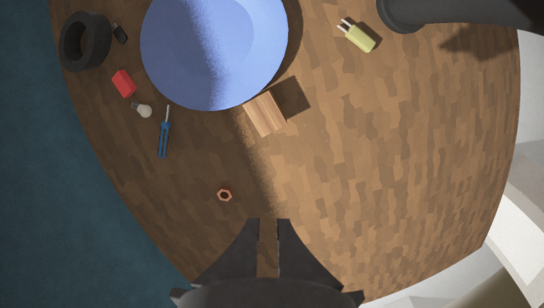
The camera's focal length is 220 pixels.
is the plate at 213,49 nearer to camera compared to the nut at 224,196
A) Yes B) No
A)
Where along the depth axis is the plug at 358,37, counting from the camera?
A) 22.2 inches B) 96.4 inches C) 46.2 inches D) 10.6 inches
D)
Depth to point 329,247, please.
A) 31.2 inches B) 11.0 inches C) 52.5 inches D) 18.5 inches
D)
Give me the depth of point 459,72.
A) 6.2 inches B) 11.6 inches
B)
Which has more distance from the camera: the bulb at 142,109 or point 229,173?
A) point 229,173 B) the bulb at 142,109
A)
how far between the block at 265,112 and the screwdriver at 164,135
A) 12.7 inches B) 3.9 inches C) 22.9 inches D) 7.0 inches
D)
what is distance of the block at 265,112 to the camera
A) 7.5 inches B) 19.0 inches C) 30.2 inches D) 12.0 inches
D)
